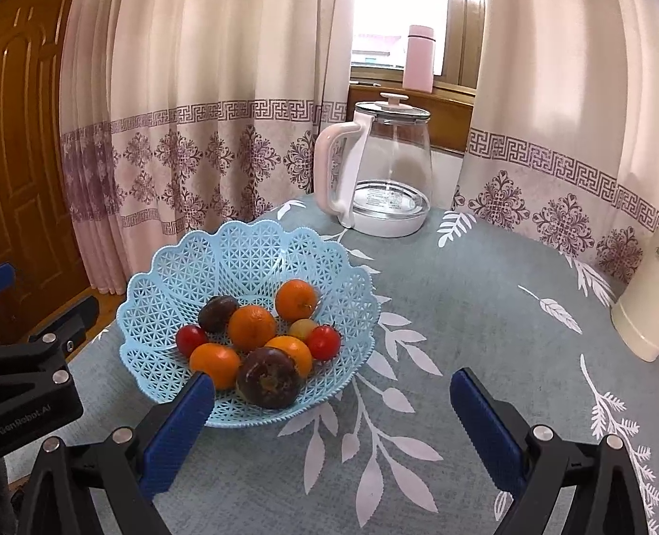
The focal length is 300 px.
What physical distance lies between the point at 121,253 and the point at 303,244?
1357mm

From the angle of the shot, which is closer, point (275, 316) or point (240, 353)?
point (240, 353)

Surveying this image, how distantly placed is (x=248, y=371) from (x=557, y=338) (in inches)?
13.15

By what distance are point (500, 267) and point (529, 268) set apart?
0.058m

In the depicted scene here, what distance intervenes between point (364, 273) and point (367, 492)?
17.8cm

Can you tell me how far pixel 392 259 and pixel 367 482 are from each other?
0.903 feet

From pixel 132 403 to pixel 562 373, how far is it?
40.9 cm

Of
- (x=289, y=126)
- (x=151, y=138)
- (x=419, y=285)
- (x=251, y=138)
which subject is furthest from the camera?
(x=151, y=138)

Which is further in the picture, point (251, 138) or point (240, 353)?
point (251, 138)

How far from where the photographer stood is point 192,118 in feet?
2.120

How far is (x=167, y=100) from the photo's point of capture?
28.83 inches

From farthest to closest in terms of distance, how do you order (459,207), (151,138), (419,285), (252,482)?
(151,138) > (459,207) > (419,285) > (252,482)

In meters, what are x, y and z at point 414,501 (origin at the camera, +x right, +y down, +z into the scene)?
(0.057, 0.155, 0.145)

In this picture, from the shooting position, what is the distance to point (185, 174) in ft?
2.366

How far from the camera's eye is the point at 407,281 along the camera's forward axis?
0.340 m

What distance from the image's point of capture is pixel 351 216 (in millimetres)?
431

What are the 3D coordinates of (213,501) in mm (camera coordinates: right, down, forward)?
(-76, 149, 134)

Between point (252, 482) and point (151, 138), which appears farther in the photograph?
point (151, 138)

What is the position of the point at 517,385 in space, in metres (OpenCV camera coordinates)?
(0.177, 0.108, 0.220)

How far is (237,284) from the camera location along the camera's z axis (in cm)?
30.0

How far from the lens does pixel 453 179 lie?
562 mm

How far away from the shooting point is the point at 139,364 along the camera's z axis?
0.177m

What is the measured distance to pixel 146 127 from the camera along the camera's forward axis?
873 mm
